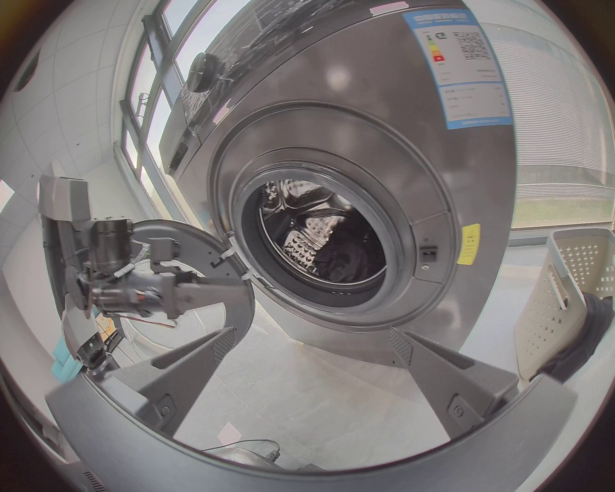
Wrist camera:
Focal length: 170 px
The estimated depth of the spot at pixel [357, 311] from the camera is 313 millimeters.
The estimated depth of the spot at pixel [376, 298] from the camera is 268 millimeters.
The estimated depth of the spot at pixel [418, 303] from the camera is 229 millimeters.
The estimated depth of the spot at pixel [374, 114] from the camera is 117 millimeters.
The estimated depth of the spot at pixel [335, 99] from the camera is 121 millimeters.
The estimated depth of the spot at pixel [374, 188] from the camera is 168 millimeters.
